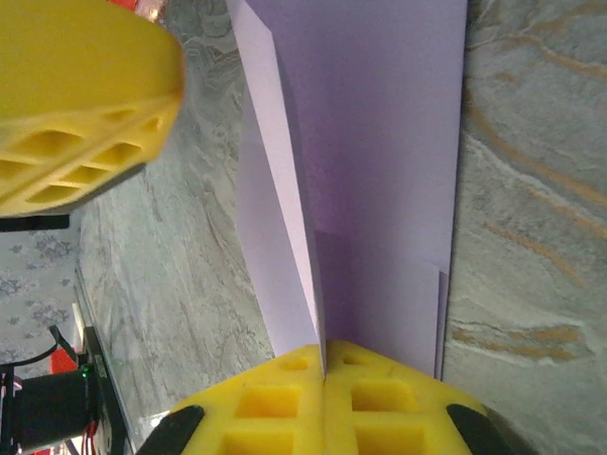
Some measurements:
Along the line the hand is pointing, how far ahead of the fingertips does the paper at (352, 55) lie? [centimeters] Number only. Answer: 3.9
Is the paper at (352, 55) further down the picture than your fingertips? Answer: no
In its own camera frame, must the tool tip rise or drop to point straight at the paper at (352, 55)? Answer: up
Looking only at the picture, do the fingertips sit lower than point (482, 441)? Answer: no
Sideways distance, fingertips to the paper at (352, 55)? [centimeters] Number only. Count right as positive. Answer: +0.7
